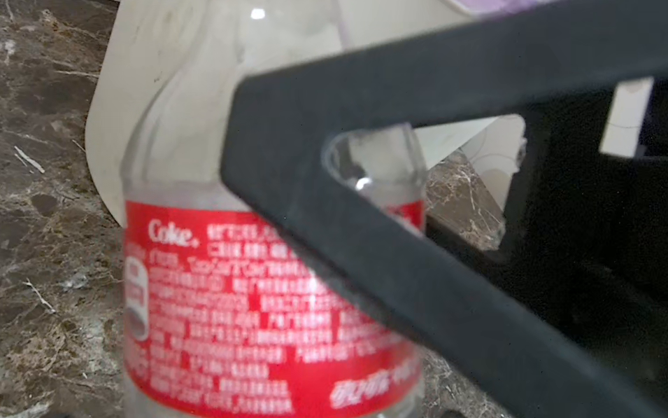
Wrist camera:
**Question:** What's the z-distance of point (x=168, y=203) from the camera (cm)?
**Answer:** About 7.3 centimetres.

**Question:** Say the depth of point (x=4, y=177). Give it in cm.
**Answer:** About 27.6 centimetres.

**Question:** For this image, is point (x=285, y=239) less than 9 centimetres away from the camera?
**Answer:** Yes.

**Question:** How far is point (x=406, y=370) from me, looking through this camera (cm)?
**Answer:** About 8.9 centimetres.

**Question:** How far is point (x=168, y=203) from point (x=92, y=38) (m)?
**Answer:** About 0.400 metres.

